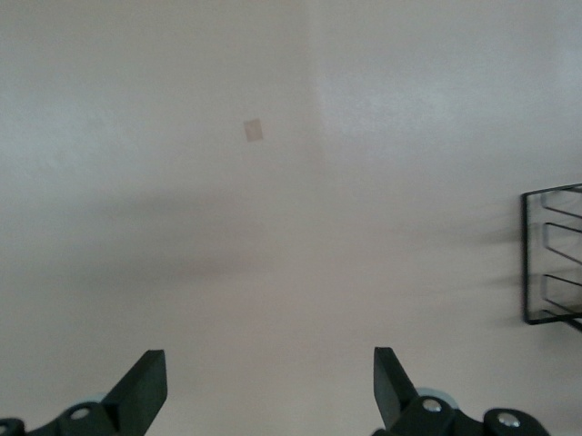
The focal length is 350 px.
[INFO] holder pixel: 553,256
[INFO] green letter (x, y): No green letter in view
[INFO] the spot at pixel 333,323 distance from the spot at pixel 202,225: 26.6 centimeters
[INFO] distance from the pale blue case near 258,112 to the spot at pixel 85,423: Not in the image
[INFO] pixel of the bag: Not in the image
